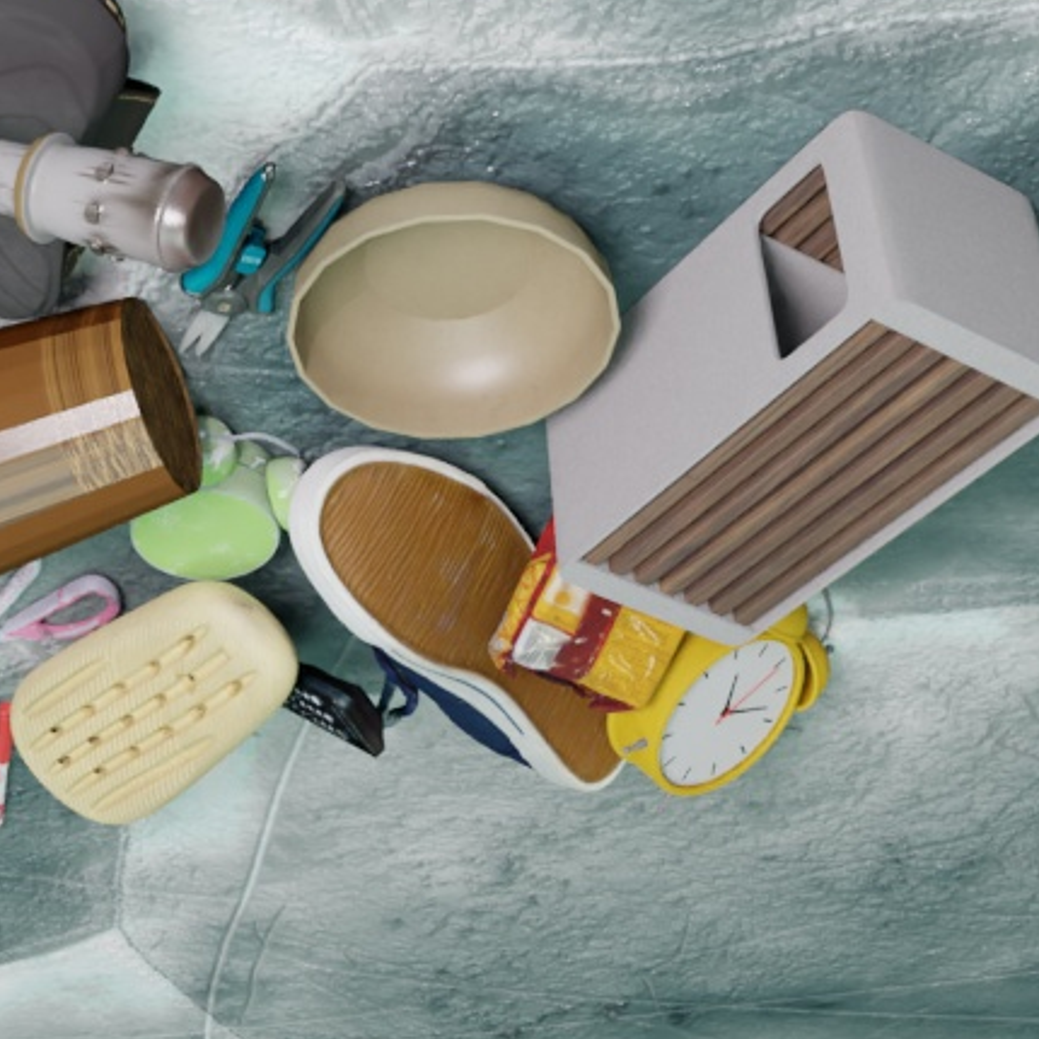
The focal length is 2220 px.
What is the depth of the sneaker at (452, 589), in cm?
122.3
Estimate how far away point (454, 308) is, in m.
1.008
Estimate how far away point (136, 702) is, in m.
1.228
